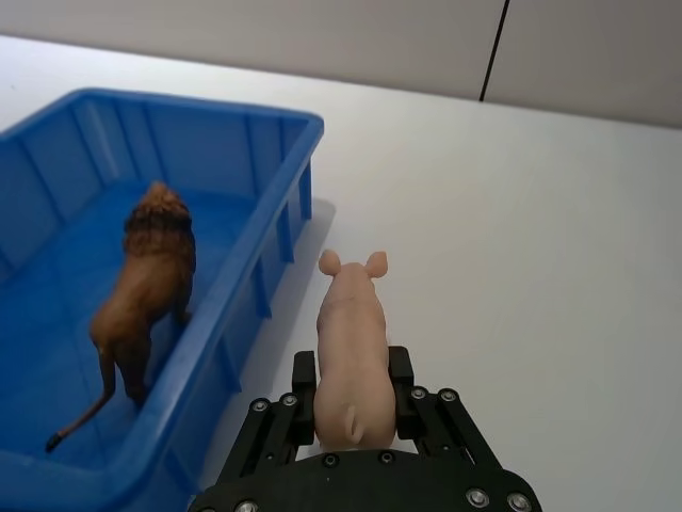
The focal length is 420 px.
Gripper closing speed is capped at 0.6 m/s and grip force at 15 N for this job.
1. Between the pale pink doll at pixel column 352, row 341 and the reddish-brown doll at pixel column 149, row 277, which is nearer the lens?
The nearer one is the pale pink doll.
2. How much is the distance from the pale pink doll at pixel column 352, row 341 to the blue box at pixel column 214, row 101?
Straight line: 20.5 cm.
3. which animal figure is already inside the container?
The toy lion
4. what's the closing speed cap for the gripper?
0.6 m/s
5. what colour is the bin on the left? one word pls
Blue
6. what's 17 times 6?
17 times 6 is 102.
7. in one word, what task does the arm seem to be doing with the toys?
Sorting
